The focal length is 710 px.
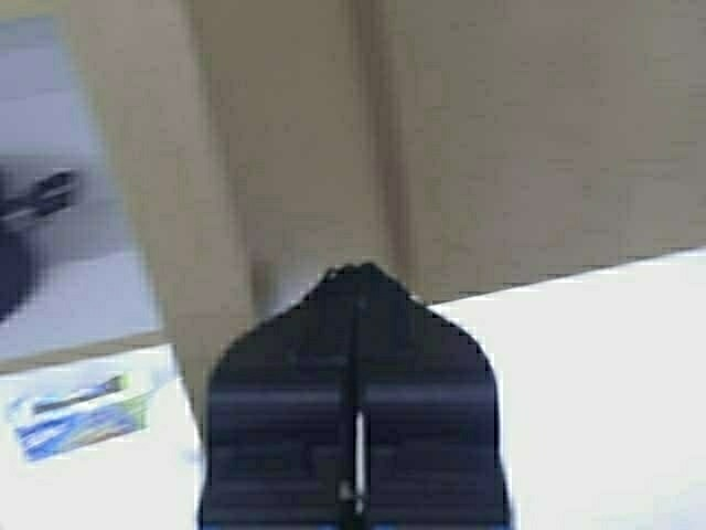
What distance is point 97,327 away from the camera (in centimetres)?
64.3
